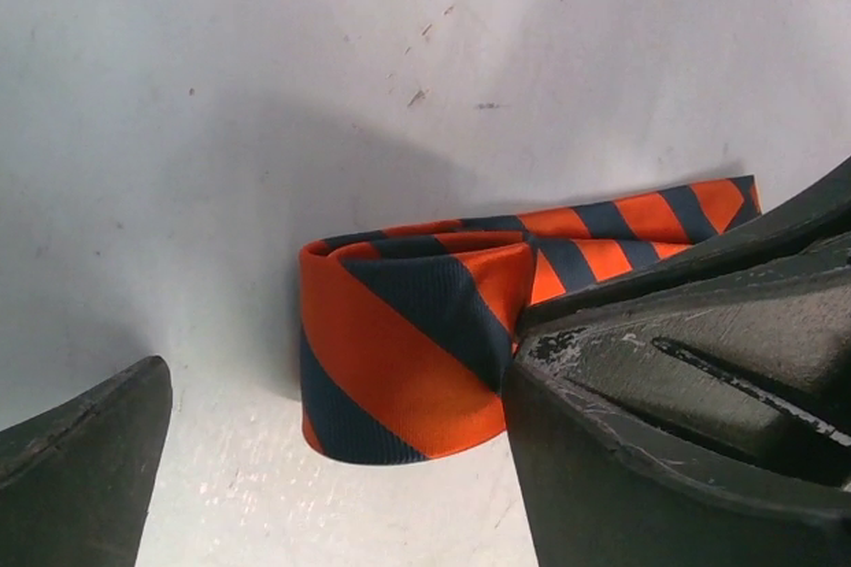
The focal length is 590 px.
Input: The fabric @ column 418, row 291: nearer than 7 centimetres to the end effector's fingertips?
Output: yes
